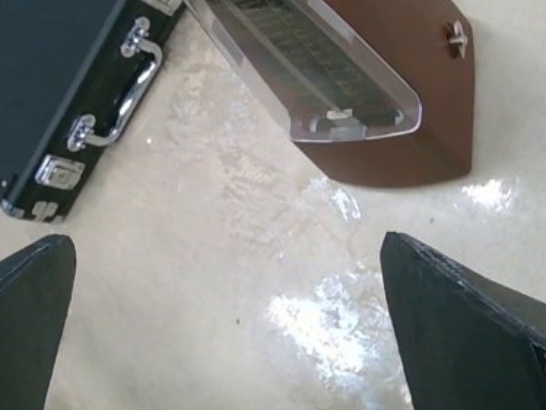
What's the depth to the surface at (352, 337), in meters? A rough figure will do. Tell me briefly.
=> The z-distance from the camera to the surface at (352, 337) is 0.37 m.
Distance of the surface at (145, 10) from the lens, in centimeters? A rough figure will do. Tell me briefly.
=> The distance from the camera to the surface at (145, 10) is 46 cm.
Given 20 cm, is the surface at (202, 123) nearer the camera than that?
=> no
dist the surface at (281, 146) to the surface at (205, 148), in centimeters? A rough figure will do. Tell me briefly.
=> The distance separating the surface at (281, 146) and the surface at (205, 148) is roughly 7 cm.
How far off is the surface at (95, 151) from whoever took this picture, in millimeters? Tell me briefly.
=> Measured from the camera, the surface at (95, 151) is 512 mm away.
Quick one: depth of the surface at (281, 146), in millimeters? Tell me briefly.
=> The surface at (281, 146) is at a depth of 417 mm.
